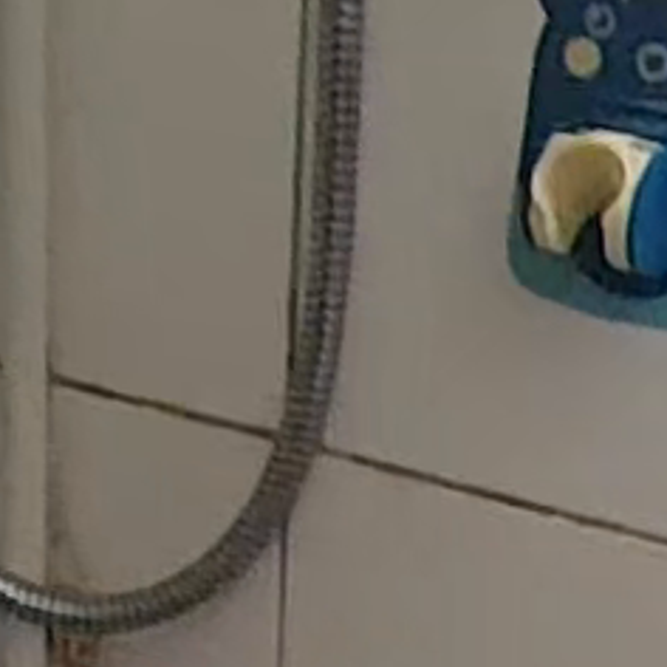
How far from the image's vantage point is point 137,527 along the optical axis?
63.4 centimetres

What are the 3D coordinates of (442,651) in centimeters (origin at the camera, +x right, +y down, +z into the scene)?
(3.8, 11.1, 60.9)

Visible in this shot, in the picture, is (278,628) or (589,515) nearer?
(589,515)

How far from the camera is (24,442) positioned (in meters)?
0.626

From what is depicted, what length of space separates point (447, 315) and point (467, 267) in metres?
0.018

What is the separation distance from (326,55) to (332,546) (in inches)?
6.68

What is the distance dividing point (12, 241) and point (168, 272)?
0.060 meters

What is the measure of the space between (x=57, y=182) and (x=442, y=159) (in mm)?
145

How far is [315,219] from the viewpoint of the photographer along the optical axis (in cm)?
54.7

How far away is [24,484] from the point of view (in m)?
0.631

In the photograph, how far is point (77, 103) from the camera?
59.3 cm

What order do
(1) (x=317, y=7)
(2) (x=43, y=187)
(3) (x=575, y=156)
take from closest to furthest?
(3) (x=575, y=156)
(1) (x=317, y=7)
(2) (x=43, y=187)

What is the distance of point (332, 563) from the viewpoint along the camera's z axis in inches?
23.48

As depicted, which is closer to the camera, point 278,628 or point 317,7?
point 317,7

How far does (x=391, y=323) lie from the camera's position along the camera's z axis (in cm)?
55.1

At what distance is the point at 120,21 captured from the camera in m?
0.592

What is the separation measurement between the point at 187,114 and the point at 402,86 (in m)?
0.115

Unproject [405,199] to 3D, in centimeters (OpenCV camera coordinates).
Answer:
(2.2, -4.1, 53.8)

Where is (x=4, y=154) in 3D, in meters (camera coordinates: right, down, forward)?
(-0.111, -0.061, 0.593)

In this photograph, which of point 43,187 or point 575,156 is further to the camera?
point 43,187

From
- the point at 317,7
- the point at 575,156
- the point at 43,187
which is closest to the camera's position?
the point at 575,156

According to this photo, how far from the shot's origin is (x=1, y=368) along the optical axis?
63.5 cm

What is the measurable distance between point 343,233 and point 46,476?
0.521ft
